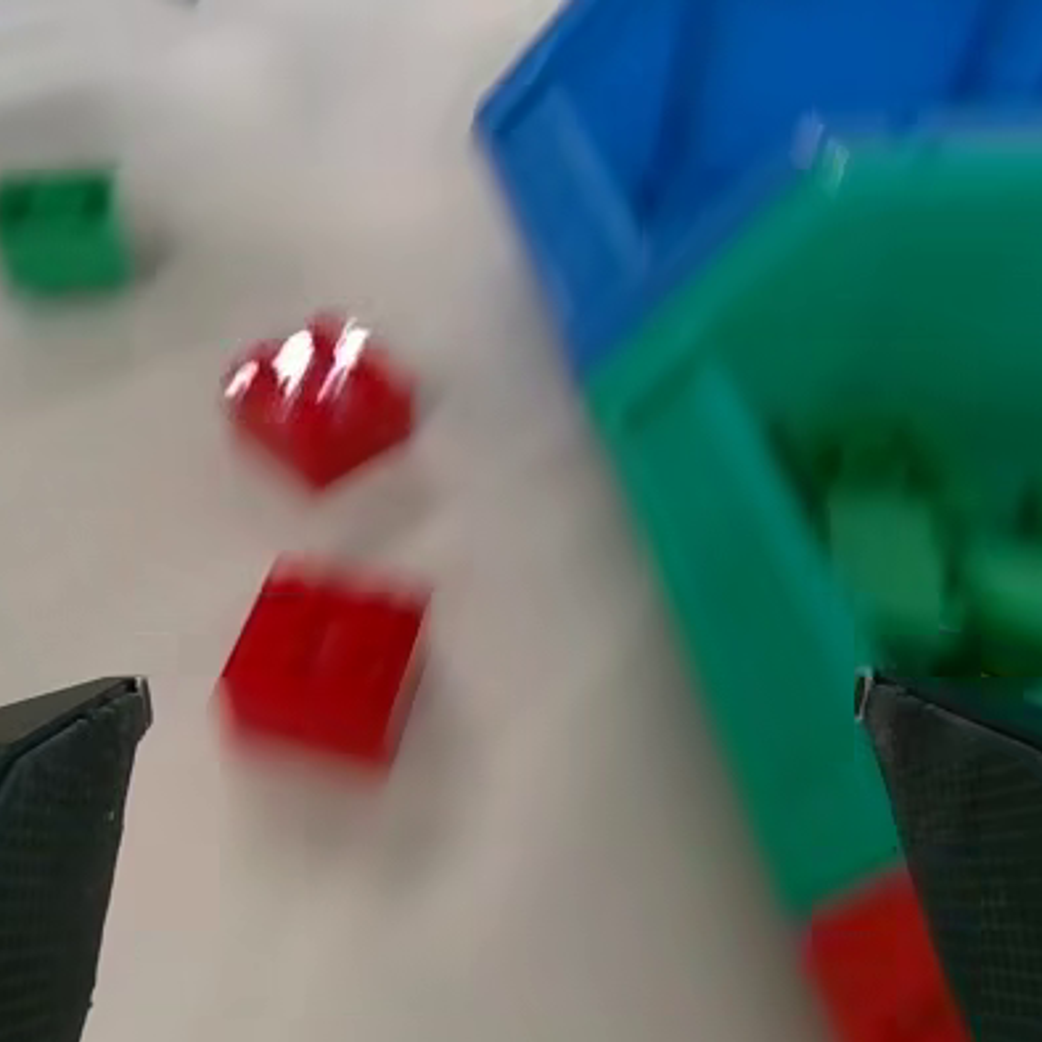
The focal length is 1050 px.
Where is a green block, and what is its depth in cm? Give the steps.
Pixel: (59, 236)
Opposite edges: (57, 173), (63, 292)
Size in the image = √((63 - 57)² + (292 - 173)²) = 119 px
Real size ≈ 3.2 cm
Distance = focal length × real size / size in the image = 1050 × 3.2 / 119 = 28.2 cm
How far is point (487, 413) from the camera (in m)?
0.26
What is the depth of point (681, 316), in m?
0.21
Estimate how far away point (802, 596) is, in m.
0.17
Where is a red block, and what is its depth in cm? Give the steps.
Pixel: (318, 395)
Opposite edges: (254, 439), (386, 360)
Size in the image = √((386 - 254)² + (439 - 360)²) = 154 px
Real size ≈ 3.6 cm
Distance = focal length × real size / size in the image = 1050 × 3.6 / 154 = 24.5 cm
